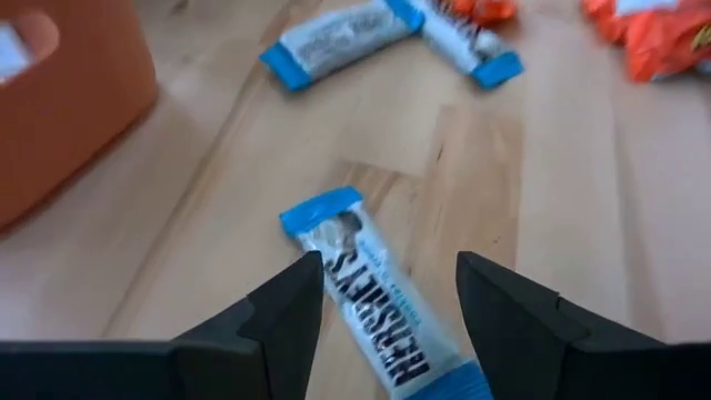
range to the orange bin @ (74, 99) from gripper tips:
5 inches.
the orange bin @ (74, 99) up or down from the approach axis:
Up.
